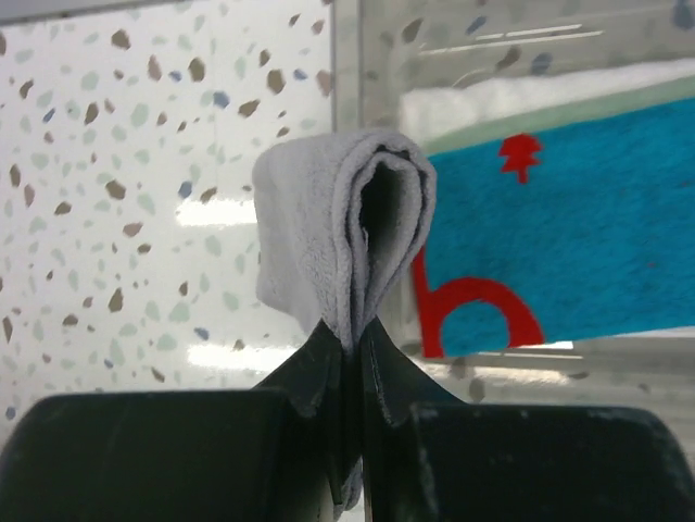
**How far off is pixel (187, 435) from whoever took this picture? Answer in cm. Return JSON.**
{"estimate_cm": 3.2}

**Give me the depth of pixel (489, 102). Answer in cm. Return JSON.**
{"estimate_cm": 28.2}

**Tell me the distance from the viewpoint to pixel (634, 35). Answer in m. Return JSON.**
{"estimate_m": 0.282}

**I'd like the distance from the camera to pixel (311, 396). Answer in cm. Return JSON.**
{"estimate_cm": 7.5}

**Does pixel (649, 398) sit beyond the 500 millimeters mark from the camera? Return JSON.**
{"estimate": false}

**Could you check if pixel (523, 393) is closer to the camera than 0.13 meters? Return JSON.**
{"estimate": false}

